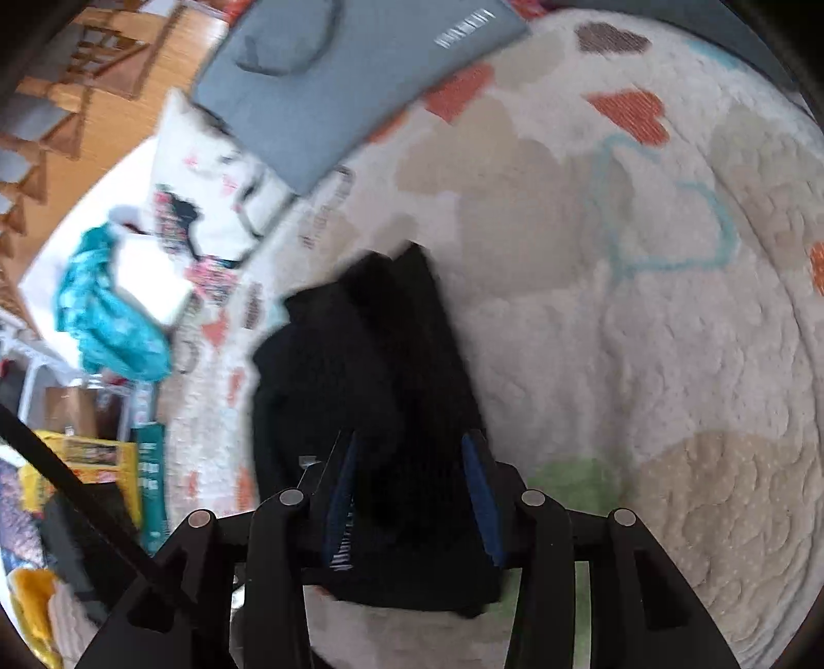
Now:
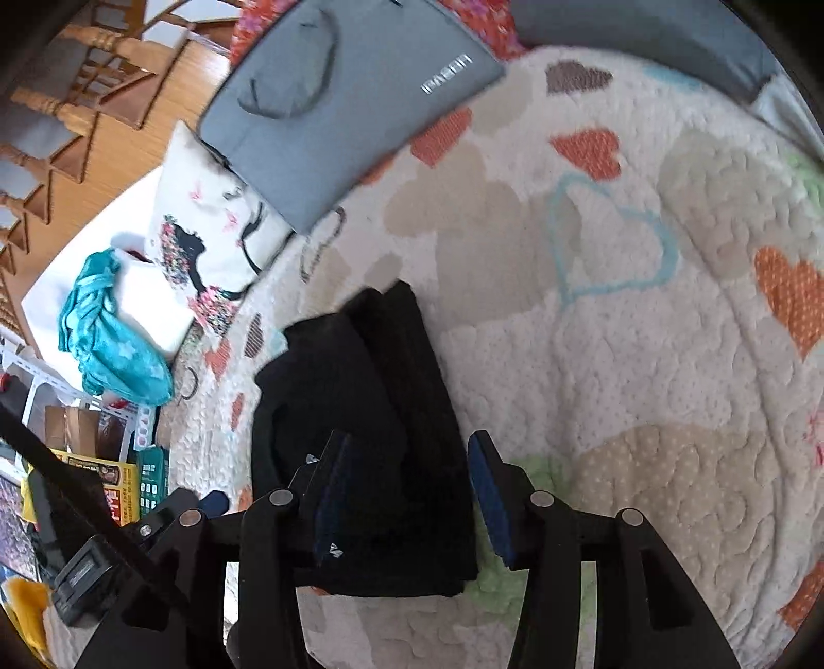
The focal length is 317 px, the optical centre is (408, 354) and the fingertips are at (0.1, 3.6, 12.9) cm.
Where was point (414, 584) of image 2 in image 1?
[431, 597]
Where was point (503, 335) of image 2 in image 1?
[541, 312]
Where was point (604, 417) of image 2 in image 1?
[667, 419]
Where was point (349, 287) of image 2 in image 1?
[355, 252]
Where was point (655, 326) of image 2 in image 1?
[719, 313]
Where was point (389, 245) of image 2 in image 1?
[402, 206]
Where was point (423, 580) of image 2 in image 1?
[440, 594]
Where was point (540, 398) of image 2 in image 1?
[587, 389]
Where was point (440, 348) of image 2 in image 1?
[464, 323]
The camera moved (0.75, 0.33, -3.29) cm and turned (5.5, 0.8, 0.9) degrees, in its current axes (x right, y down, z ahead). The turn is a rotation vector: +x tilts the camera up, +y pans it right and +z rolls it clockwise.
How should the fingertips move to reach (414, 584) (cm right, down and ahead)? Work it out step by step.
Same point in image 1: (431, 597)
Lens distortion: too large to triangulate
Depth by eye ~ 13.6 cm
Right of the camera ~ 0.3 cm
Down from the camera ~ 12.2 cm
From the fingertips = (right, down, depth) - fingertips = (0.3, 12.2, 13.6) - (0.1, 3.6, 12.9) = (0.2, 8.6, 0.7) cm
Between the fingers? no
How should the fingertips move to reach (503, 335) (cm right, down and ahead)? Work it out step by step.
Same point in image 1: (541, 312)
Lens distortion: too large to triangulate
Depth by eye ~ 17.5 cm
Right of the camera ~ 5.4 cm
Down from the camera ~ -1.0 cm
From the fingertips = (right, down, depth) - fingertips = (5.4, -1.0, 17.5) - (0.1, 3.6, 12.9) = (5.3, -4.6, 4.6) cm
Between the fingers? no
